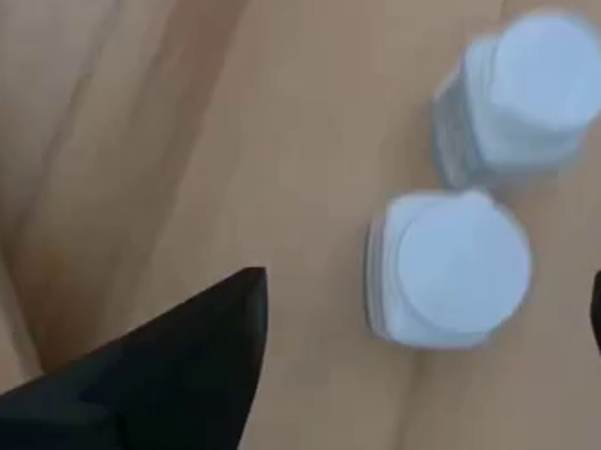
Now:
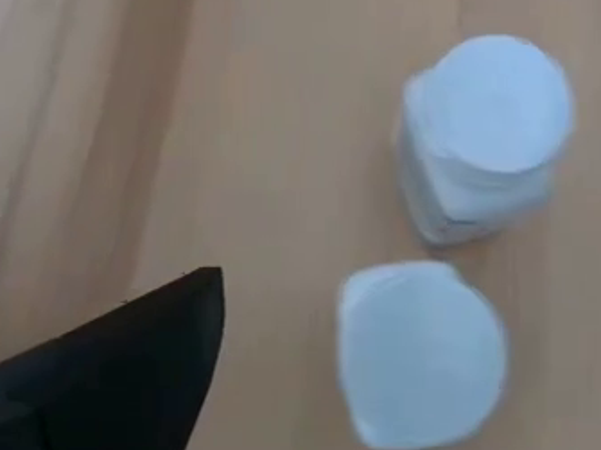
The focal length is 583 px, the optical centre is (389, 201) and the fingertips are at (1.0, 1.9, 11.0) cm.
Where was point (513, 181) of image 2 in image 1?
[552, 140]
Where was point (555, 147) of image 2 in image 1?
[592, 117]
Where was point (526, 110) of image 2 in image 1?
[574, 82]
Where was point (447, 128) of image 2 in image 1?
[506, 86]
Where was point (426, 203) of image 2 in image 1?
[463, 151]
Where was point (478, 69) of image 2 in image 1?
[540, 42]
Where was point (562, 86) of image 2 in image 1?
out of view
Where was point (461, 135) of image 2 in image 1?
[519, 94]
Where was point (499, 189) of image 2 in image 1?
[538, 145]
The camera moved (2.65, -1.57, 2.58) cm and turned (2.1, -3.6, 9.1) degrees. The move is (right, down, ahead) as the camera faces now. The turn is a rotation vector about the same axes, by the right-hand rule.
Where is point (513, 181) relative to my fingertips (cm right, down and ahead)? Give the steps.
Match in image 1: (552, 140)
Lens distortion: small
Corrected for the turn = (552, 140) rotated by (-2.1, 3.6, -9.1) degrees = (581, 132)
Parallax in x = 581 − 513 = 68 px
Pixels from centre = 581 − 389 = 192 px
Depth = (focal length × move right − pixels from centre × move ahead) ÷ parallax = (583 × 2.65 − 192 × 2.58) ÷ 68 = (1544.95 − 495.36) ÷ 68 = 1049.59 ÷ 68 = 15.4 cm
Right of the camera = (x − centre x) × depth ÷ focal length = (513 − 389) × 15.4 ÷ 583 = 3.3 cm
Down from the camera = (y − centre y) × depth ÷ focal length = (181 − 201) × 15.4 ÷ 583 = -0.5 cm
From the fingertips = (right, down, depth) − fingertips = (3.3, -0.5, 15.4) − (1.0, 1.9, 11.0) = (2.3, -2.4, 4.4) cm
Would the fingertips close on that exact spot? no
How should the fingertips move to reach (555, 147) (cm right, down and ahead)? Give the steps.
Match in image 1: (592, 117)
Lens distortion: small
Corrected for the turn = (592, 117) rotated by (-2.1, 3.6, -9.1) degrees = (618, 102)
Parallax in x = 618 − 555 = 63 px
Pixels from centre = 618 − 389 = 229 px
Depth = (focal length × move right − pixels from centre × move ahead) ÷ parallax = (583 × 2.65 − 229 × 2.58) ÷ 63 = (1544.95 − 590.82) ÷ 63 = 954.13 ÷ 63 = 15.1 cm
Right of the camera = (x − centre x) × depth ÷ focal length = (555 − 389) × 15.1 ÷ 583 = 4.3 cm
Down from the camera = (y − centre y) × depth ÷ focal length = (147 − 201) × 15.1 ÷ 583 = -1.4 cm
From the fingertips = (right, down, depth) − fingertips = (4.3, -1.4, 15.1) − (1.0, 1.9, 11.0) = (3.3, -3.3, 4.1) cm
Would the fingertips close on that exact spot? no
